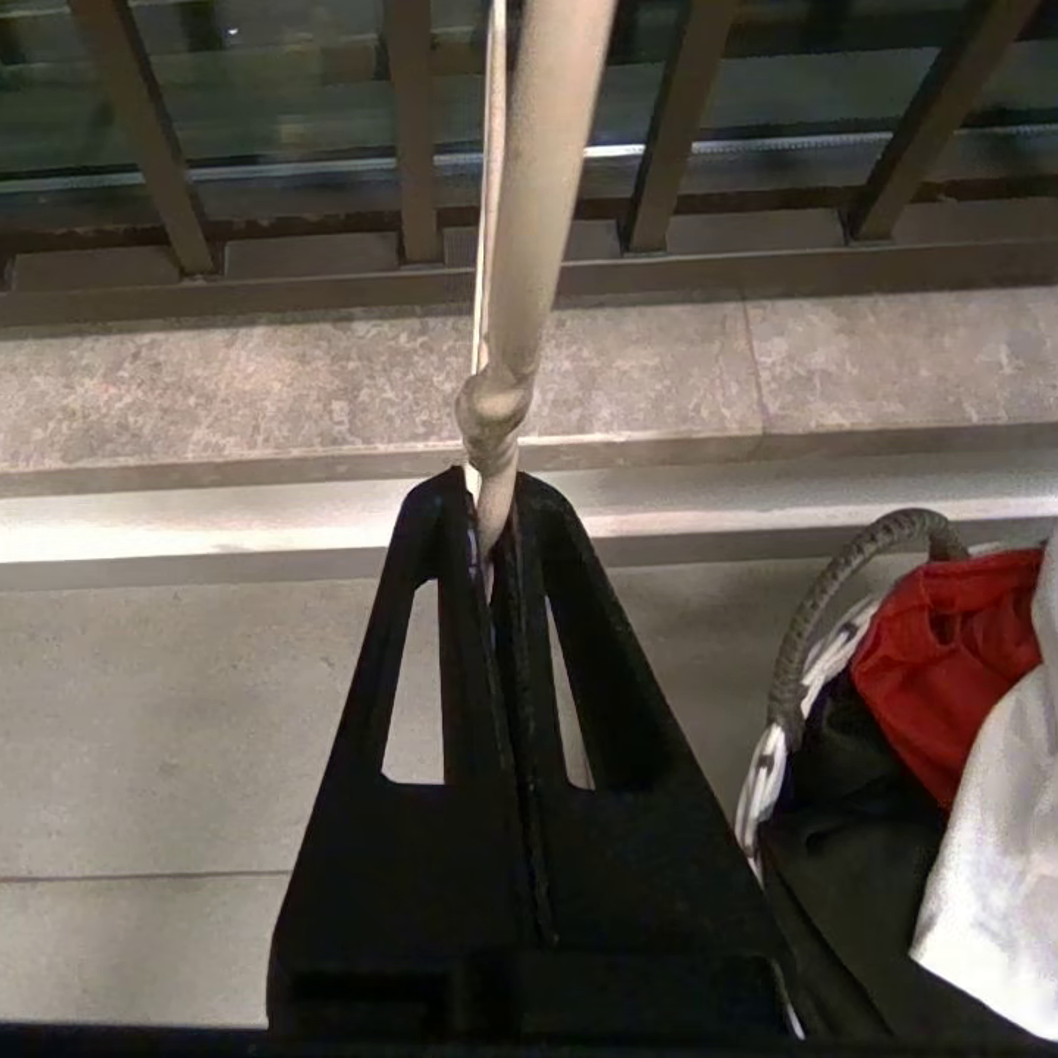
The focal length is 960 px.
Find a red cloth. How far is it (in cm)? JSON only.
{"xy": [948, 644], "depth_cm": 45.2}
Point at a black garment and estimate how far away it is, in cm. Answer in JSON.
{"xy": [850, 835], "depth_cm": 43.2}
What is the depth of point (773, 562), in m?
0.826
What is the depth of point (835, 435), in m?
0.568
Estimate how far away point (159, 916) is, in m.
0.757
